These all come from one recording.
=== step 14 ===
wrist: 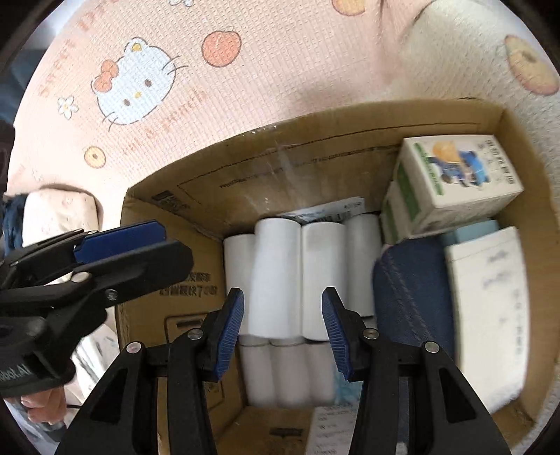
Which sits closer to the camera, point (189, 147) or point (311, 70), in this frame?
point (311, 70)

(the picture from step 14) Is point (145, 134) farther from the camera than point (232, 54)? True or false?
true

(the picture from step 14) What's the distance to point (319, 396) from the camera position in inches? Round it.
8

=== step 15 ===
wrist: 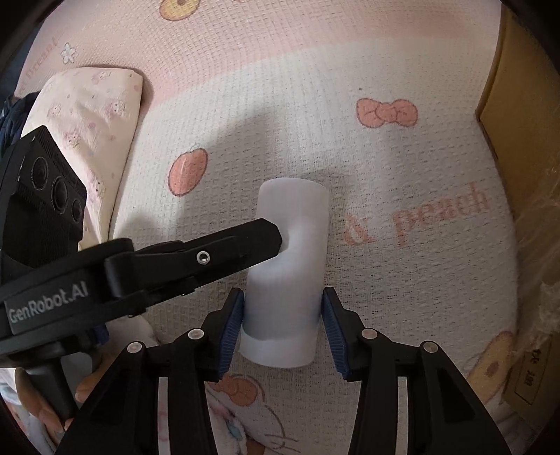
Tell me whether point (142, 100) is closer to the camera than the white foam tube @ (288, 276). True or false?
false

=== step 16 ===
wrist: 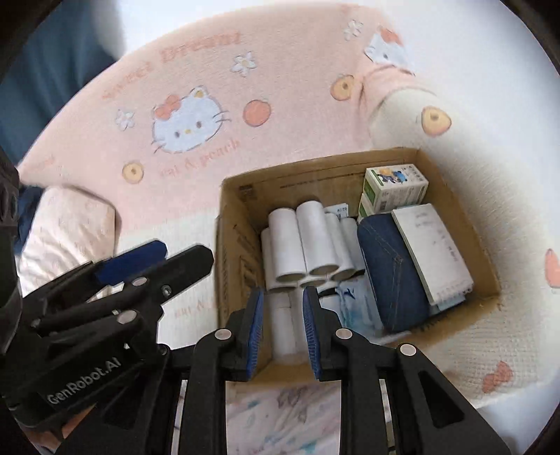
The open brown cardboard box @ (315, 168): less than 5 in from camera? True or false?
false

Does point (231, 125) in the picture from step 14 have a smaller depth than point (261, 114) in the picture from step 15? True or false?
false

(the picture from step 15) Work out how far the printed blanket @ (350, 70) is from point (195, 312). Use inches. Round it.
10

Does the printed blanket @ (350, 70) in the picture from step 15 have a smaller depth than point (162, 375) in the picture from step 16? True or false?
false

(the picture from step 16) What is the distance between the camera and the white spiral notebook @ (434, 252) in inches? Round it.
9

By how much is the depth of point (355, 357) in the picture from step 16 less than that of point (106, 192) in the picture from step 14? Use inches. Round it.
12

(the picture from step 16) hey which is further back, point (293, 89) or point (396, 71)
point (293, 89)

